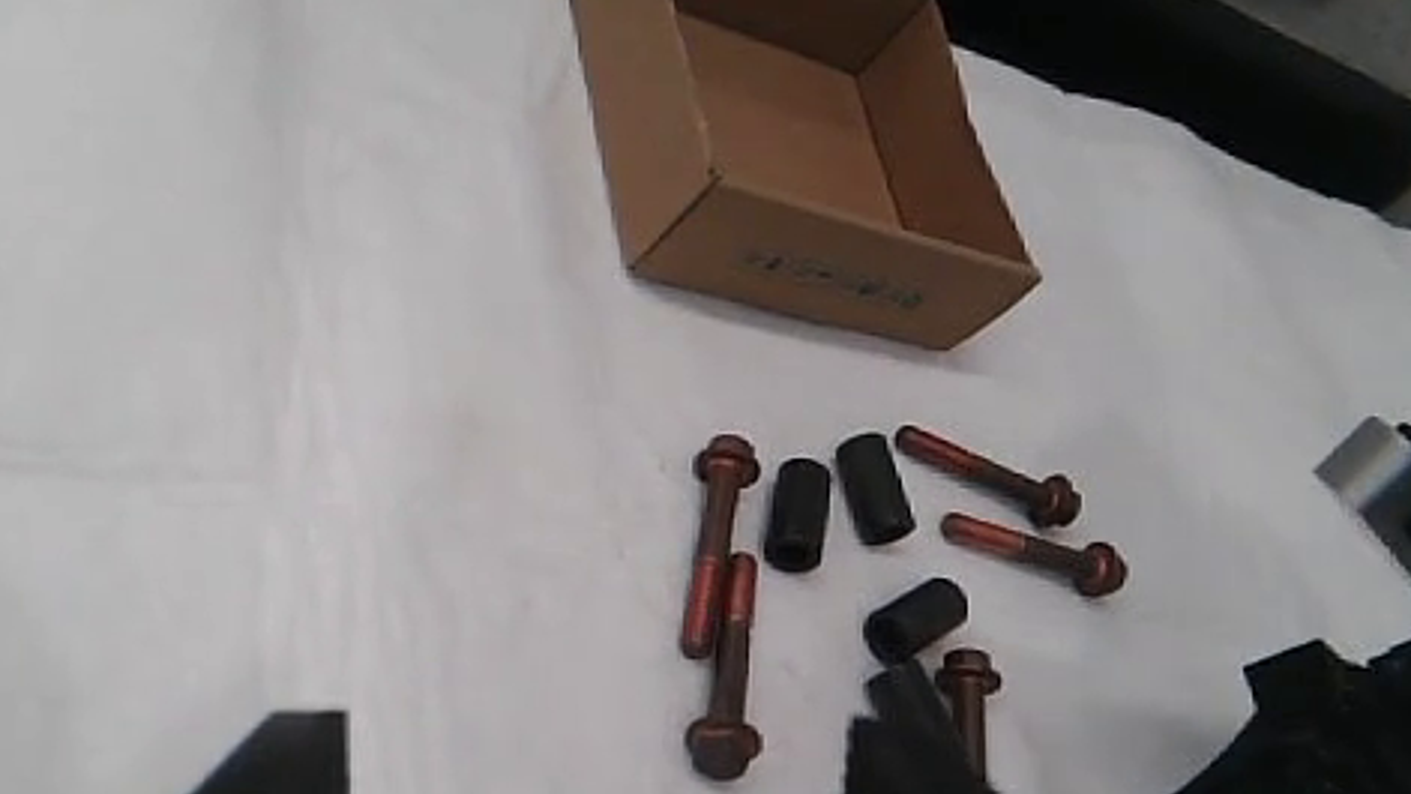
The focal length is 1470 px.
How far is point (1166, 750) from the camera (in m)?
0.508
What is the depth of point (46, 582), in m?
0.331
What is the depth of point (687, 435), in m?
0.462
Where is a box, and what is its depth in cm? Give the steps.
Pixel: (798, 148)
Opposite edges: (579, 43), (1016, 226)
Span in pixels = sqrt((1016 - 579)^2 + (226 - 43)^2) = 474 px
Real span ≈ 17.2 cm
Distance = focal length * real span / span in pixels = 1470 * 17.2 / 474 = 53.3 cm
